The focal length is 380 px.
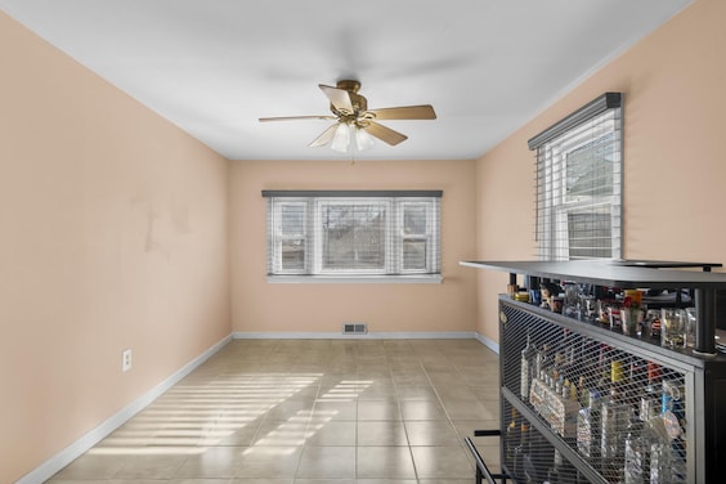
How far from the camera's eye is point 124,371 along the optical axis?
2.73 m

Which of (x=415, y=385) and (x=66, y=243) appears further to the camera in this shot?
(x=415, y=385)

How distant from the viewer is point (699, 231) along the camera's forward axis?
1757 millimetres

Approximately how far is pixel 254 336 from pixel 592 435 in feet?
14.3

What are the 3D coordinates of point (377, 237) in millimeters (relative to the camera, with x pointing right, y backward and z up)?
(197, -5053, 57)

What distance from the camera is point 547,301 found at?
153 centimetres

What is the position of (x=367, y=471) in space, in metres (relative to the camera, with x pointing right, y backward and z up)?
(0.03, -2.10, -1.29)

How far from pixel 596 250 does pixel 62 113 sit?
11.4 feet

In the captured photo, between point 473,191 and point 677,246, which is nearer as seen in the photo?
point 677,246

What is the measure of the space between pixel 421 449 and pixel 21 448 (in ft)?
7.00

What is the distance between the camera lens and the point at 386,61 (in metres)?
2.36

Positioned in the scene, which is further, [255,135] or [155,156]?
[255,135]

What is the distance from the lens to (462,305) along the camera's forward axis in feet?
16.4

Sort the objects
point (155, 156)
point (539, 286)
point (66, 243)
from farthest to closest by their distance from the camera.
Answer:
point (155, 156), point (66, 243), point (539, 286)

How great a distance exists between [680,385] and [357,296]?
13.6 feet

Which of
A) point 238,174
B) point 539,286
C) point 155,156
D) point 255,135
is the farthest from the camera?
point 238,174

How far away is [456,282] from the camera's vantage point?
4994mm

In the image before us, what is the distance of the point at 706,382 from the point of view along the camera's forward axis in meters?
0.84

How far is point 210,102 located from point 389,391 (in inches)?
110

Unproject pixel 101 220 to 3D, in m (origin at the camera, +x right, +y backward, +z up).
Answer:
(-1.74, -2.52, 0.14)

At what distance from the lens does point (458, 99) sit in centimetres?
301

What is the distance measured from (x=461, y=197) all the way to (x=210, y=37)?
3.66m

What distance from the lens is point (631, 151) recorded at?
219cm
